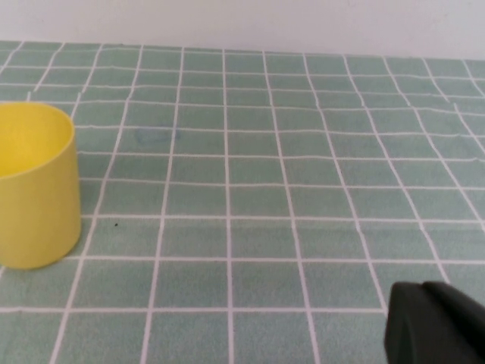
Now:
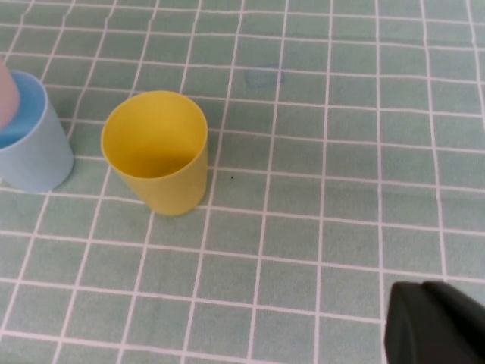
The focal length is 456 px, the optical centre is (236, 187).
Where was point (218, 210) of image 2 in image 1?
[95, 259]
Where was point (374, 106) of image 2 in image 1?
[277, 155]
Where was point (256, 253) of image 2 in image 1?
[145, 305]
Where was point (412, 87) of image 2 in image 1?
[312, 139]
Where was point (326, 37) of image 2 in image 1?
[221, 103]
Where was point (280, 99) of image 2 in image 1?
[175, 152]
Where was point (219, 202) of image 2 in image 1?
[97, 251]
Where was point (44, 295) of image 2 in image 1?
out of view
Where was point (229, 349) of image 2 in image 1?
out of view
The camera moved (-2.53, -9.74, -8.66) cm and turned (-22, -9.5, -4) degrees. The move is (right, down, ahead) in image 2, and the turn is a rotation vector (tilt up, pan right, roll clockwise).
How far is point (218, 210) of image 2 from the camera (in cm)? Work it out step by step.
Same point in image 1: (95, 259)
Lens distortion: small
Without the rotation = (95, 259) rotated by (22, 9.5, 4) degrees = (175, 74)
Parallax in y = 74 - 210 = -136 px
Pixels from centre = 74 - 187 = -113 px
Depth = (focal length * move down - pixels from centre * move ahead) / parallax = (456 * (-9.74) - (-113) * (-8.66)) / (-136) = (-4441.44 - 978.58) / (-136) = -5420.02 / (-136) = 39.9 cm
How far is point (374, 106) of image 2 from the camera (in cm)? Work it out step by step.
Same point in image 1: (277, 155)
Lens distortion: small
Without the rotation = (277, 155) rotated by (22, 9.5, 4) degrees = (374, -34)
Parallax in y = -34 - 106 = -140 px
Pixels from centre = -34 - 187 = -221 px
Depth = (focal length * move down - pixels from centre * move ahead) / parallax = (456 * (-9.74) - (-221) * (-8.66)) / (-140) = (-4441.44 - 1913.86) / (-140) = -6355.3 / (-140) = 45.4 cm
